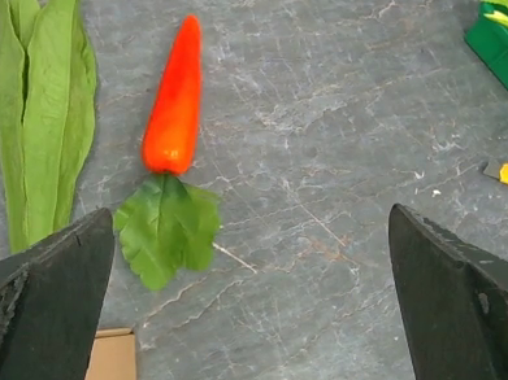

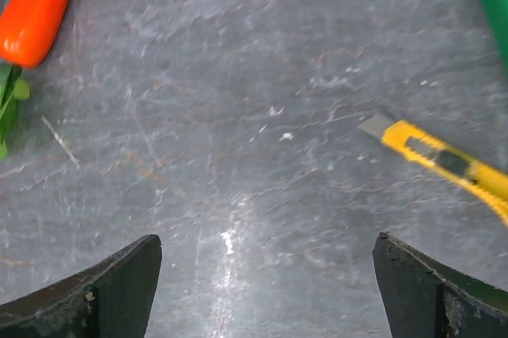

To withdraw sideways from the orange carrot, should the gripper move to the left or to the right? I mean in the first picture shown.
right
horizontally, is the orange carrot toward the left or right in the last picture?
left
